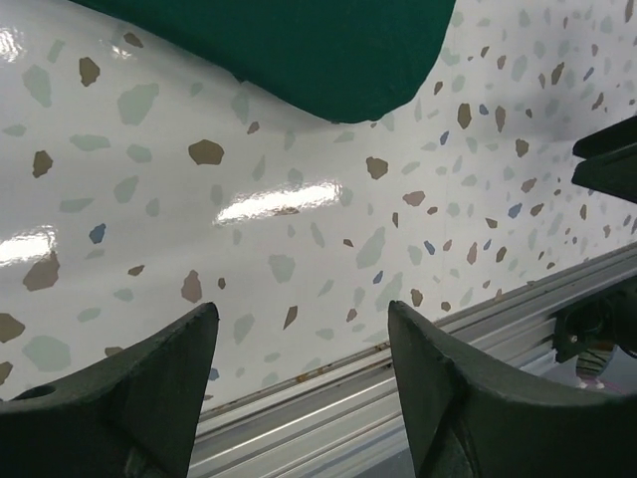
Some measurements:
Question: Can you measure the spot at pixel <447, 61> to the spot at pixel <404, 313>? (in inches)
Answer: 8.6 in

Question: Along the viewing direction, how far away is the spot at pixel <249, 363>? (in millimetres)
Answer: 267 mm

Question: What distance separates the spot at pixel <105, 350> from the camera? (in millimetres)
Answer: 218 mm

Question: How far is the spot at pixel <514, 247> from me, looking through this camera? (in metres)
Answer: 0.370 m

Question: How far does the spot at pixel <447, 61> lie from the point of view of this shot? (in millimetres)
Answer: 273 mm

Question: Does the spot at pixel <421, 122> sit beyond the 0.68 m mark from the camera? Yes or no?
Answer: no

